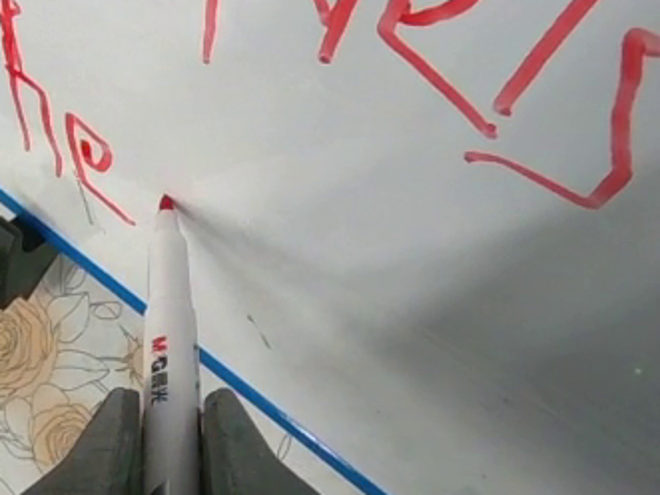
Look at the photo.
what's the gap in depth from the spot at (200,108) to the spot at (90,248)
Round it. 7 centimeters.
what depth is the spot at (218,434) at
Round it. 12 centimeters.
Camera distance of the spot at (310,180)? Round it. 16 centimeters.
What's nearer the camera in this picture, the spot at (4,98) or the spot at (206,128)? The spot at (206,128).
How far is the spot at (373,64) from me, looking through this camera? Round it. 13 centimeters.
